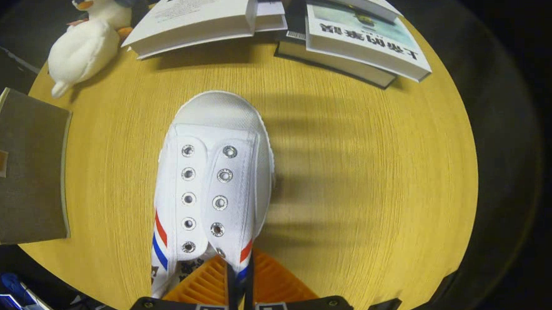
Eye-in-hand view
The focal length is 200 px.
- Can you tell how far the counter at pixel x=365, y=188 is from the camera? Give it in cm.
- 23.3 cm
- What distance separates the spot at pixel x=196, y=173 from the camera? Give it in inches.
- 4.8 in
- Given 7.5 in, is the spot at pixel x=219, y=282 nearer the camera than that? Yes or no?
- Yes
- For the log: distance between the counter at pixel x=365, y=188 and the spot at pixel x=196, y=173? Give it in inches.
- 7.8 in
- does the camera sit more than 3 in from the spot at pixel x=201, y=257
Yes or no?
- Yes
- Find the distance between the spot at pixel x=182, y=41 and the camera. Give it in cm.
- 19.1 cm
